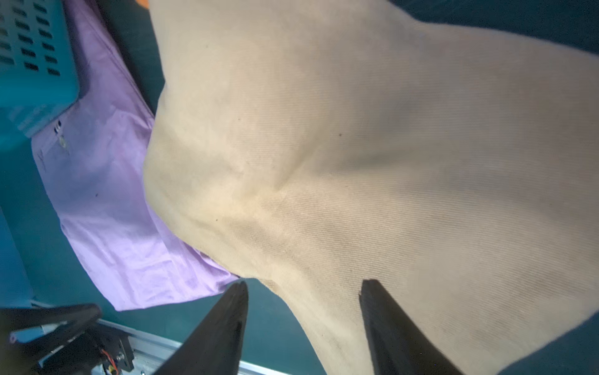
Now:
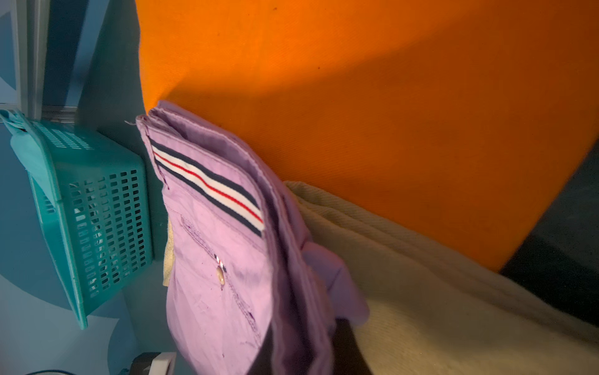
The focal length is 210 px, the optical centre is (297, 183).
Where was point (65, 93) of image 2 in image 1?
out of view
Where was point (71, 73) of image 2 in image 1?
out of view
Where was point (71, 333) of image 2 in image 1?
out of view
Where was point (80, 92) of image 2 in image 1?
out of view
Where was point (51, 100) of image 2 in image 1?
out of view
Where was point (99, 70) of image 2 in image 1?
out of view
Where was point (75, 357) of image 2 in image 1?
out of view
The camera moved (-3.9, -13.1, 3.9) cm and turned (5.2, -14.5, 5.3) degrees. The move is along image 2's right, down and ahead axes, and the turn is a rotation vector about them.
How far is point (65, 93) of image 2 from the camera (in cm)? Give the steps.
In image 1: out of view, so can't triangulate
Estimated depth ≈ 47.9 cm
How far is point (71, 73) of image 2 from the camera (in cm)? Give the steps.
In image 1: out of view, so can't triangulate
Estimated depth ≈ 43.6 cm
